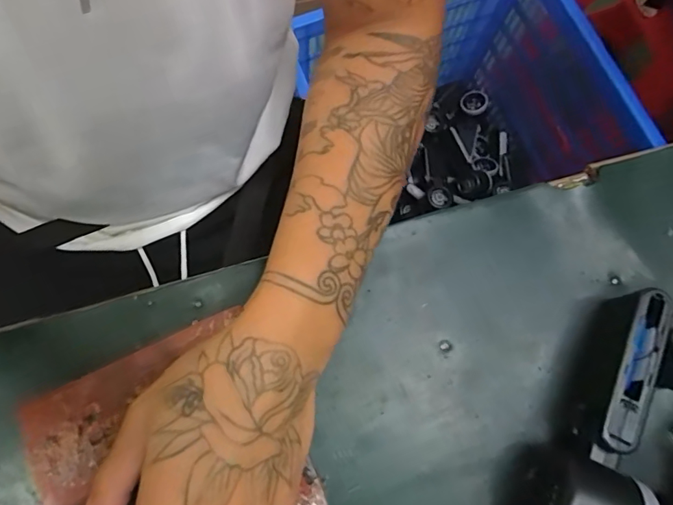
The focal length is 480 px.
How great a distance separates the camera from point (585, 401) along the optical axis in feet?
1.07

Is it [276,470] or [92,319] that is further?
[92,319]

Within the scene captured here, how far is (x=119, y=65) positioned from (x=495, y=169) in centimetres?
96.6

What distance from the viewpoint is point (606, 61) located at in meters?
0.79

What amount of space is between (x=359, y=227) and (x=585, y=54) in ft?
2.40

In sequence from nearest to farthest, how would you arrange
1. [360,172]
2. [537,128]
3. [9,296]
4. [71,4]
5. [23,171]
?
1. [71,4]
2. [360,172]
3. [23,171]
4. [9,296]
5. [537,128]

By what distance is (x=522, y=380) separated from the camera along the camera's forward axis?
350mm

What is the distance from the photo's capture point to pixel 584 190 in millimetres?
381

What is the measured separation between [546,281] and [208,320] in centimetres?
25.1

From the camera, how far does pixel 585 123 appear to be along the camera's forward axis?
86.0 cm

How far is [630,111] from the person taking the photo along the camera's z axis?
77.5 centimetres

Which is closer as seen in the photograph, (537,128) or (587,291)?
(587,291)

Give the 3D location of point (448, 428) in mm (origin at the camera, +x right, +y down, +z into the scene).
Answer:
(75, 119, 332)

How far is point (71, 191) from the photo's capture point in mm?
368

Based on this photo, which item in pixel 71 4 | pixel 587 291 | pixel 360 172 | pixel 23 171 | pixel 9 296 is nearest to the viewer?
pixel 71 4

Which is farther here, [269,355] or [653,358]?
[653,358]

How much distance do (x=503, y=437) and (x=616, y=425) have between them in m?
0.07

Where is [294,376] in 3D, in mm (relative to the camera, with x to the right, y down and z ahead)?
(-22, 64, 251)

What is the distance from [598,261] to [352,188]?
0.20 metres

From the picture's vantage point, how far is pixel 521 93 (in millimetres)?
988

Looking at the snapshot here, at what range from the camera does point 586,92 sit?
0.84 metres

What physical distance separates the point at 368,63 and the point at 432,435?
0.25m

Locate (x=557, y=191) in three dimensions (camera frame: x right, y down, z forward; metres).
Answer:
(0.166, -0.046, 0.372)
